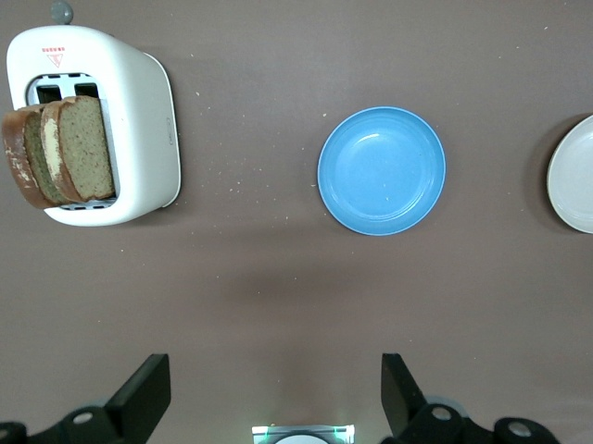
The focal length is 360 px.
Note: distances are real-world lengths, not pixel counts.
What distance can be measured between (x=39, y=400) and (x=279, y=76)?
2.401 ft

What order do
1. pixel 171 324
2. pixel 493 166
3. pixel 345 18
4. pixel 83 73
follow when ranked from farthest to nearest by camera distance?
1. pixel 171 324
2. pixel 493 166
3. pixel 345 18
4. pixel 83 73

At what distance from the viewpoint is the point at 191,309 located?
62.8cm

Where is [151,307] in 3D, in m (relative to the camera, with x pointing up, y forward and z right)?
(-0.143, 0.627, -0.260)

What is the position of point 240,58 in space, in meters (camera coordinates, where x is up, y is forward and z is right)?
(0.250, 0.534, -0.089)

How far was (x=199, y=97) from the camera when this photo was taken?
0.55 m

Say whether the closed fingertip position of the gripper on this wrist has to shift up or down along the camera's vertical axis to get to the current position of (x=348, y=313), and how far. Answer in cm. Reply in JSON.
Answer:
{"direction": "down", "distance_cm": 9.1}

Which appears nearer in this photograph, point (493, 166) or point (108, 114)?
point (108, 114)

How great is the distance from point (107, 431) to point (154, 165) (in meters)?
0.41

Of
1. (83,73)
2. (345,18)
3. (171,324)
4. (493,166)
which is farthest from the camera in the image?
(171,324)

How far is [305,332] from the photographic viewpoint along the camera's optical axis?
64.1cm

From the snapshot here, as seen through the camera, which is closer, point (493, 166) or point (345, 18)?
point (345, 18)

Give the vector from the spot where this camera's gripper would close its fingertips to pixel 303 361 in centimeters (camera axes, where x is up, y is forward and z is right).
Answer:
(-18.5, 49.0, 1.7)

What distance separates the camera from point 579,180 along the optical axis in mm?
576

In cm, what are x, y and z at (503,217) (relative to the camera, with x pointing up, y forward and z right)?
(1.4, 59.5, 34.0)

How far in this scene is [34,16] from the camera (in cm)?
51.8

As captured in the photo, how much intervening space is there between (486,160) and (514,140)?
52 millimetres

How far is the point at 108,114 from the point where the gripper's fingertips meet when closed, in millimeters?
364

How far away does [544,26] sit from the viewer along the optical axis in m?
0.53

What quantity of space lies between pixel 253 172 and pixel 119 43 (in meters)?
0.25

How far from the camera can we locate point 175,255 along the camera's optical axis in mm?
605

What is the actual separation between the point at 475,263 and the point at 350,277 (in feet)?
0.71

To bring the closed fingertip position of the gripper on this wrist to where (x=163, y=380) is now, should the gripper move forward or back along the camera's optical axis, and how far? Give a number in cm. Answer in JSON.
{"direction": "back", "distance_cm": 1.9}

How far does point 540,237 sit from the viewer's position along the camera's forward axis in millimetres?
604

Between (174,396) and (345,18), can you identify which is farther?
(174,396)

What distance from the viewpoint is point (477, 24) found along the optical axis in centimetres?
52.7

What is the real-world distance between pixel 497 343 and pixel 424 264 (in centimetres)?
21.3
